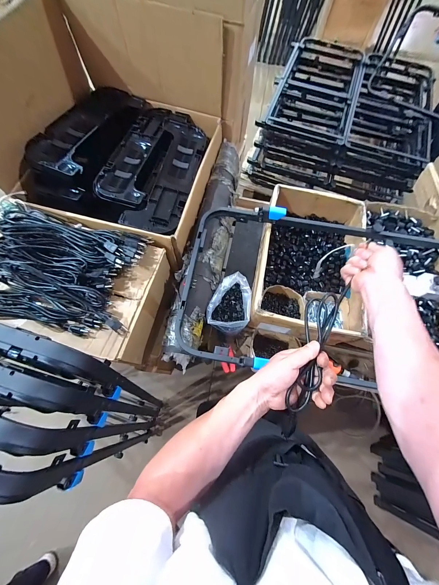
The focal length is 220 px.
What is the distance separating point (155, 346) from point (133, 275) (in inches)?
11.49

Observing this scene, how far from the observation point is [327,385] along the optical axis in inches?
14.23

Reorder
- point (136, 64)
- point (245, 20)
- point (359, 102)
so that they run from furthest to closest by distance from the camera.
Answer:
point (359, 102)
point (136, 64)
point (245, 20)

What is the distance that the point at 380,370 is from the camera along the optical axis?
0.35m

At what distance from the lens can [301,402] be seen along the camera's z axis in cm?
40.2

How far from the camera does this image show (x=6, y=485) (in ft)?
1.30

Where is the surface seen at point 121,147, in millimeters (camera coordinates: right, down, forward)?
(-338, -499, 774)

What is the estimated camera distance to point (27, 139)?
0.68 meters

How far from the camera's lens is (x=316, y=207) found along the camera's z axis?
89.9 cm

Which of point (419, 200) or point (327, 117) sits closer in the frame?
point (419, 200)

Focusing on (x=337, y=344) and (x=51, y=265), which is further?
(x=337, y=344)

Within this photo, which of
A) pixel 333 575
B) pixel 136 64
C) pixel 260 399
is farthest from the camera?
pixel 136 64

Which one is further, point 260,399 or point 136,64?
point 136,64

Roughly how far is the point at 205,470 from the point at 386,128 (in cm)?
241.1

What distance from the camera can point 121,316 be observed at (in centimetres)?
60.7

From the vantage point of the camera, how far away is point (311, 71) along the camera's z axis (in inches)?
76.81

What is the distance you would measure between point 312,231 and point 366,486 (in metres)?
1.41

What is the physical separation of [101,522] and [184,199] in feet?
2.41

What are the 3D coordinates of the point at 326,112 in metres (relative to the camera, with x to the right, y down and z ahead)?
(0.832, -1.405, 1.752)

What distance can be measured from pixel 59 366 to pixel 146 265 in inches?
12.84

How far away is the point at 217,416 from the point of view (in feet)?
1.28

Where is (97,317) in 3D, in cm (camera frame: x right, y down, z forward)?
(-32.0, 6.6, 58.7)

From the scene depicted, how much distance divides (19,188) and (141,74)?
563 millimetres
